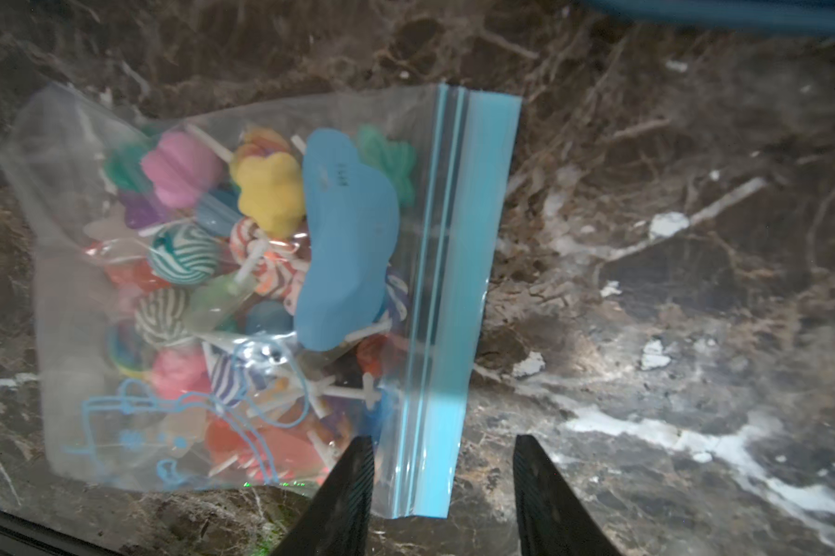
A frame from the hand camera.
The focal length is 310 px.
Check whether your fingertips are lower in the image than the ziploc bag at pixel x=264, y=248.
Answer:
yes
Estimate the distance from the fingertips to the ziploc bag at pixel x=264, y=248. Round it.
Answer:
0.08 meters
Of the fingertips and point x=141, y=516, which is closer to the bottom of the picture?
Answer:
point x=141, y=516
